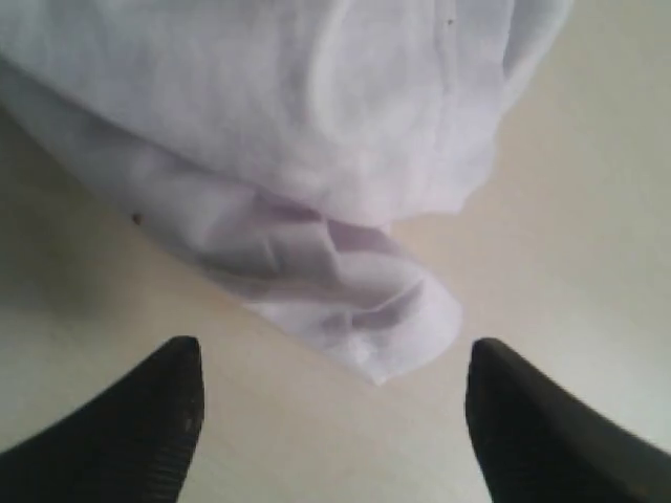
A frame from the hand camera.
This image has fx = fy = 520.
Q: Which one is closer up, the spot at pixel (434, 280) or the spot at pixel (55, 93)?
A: the spot at pixel (55, 93)
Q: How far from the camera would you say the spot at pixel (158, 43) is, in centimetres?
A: 10.5 centimetres
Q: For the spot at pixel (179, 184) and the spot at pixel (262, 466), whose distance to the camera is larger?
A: the spot at pixel (262, 466)
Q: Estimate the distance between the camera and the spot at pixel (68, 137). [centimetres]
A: 11.7 centimetres
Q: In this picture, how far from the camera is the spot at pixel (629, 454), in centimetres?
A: 7.3 centimetres
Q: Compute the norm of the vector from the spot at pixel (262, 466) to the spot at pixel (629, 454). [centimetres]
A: 11.3 centimetres
